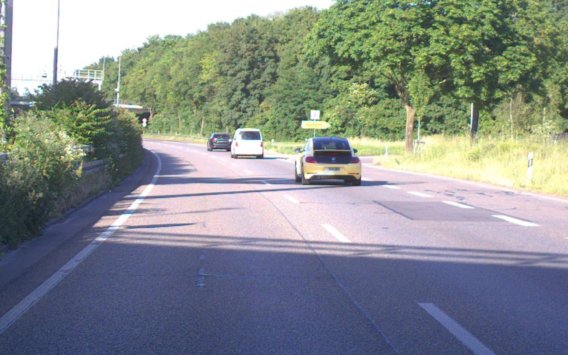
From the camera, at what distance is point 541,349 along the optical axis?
10715 millimetres

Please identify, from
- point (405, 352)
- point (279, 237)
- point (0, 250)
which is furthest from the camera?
point (279, 237)

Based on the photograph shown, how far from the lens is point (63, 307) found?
12712mm

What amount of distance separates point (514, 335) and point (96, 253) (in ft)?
25.6

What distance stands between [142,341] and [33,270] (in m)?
5.49

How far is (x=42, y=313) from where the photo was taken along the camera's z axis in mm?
12364

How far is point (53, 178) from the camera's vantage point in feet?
71.4

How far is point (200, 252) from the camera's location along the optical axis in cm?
1851

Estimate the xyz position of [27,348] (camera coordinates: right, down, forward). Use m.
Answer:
(-1.79, 1.19, 10.46)

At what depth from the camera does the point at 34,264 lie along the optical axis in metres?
16.7

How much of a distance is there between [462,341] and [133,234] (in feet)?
36.6

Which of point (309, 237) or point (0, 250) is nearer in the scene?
point (0, 250)

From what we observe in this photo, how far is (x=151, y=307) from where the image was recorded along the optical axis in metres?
12.9

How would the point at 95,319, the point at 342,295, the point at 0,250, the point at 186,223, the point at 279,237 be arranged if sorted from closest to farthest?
the point at 95,319
the point at 342,295
the point at 0,250
the point at 279,237
the point at 186,223

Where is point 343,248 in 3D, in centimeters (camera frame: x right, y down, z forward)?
(78, 93, 1974)

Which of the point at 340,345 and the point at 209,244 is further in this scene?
the point at 209,244

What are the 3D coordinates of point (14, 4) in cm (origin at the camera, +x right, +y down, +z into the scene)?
(-536, -342, 2971)

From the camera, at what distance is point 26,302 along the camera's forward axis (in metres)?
13.0

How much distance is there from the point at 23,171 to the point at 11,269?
3302 millimetres

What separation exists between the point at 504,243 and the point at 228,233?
4081 millimetres

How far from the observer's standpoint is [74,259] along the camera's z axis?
17.4m

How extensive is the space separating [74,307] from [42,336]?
68.5 inches

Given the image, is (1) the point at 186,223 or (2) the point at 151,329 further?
(1) the point at 186,223
